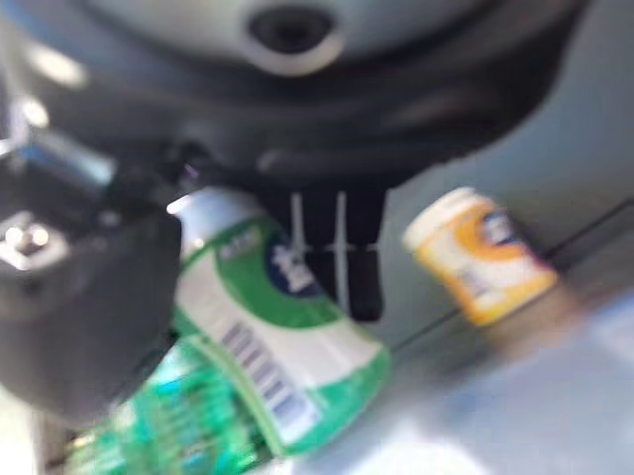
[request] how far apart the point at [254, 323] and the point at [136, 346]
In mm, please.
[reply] The distance of the point at [254, 323] from the point at [136, 346] is about 27 mm.
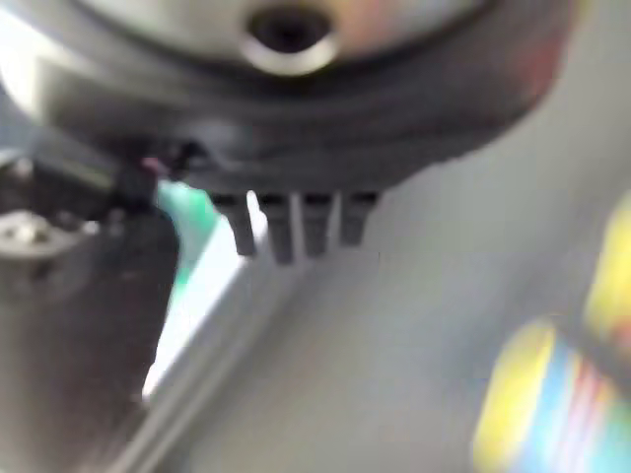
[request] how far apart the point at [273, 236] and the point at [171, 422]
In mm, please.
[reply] The distance of the point at [273, 236] from the point at [171, 422] is about 364 mm.
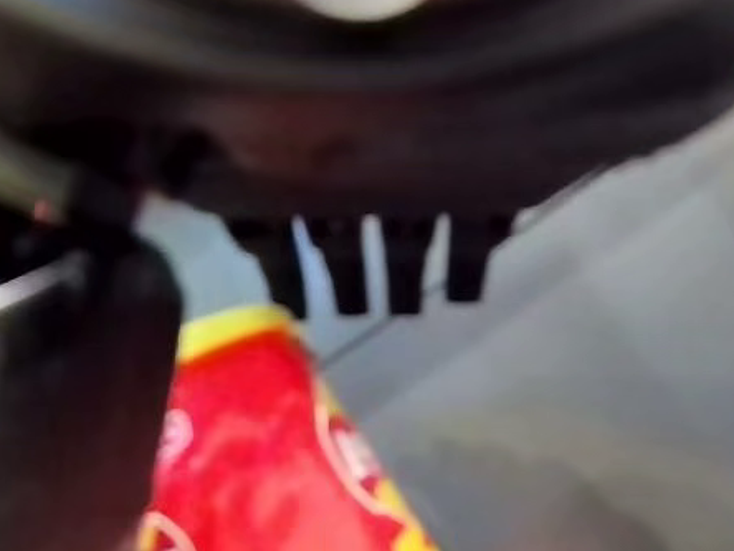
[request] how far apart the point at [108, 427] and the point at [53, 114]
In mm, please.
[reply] The distance of the point at [108, 427] from the point at [53, 114] is about 48 mm.
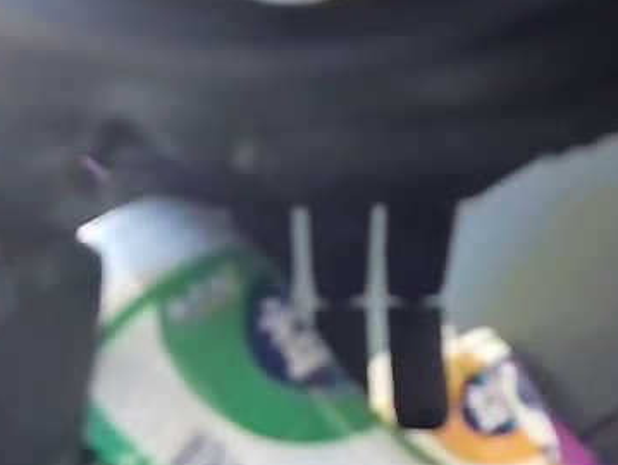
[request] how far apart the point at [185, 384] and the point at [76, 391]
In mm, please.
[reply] The distance of the point at [185, 384] from the point at [76, 391] is about 15 mm.
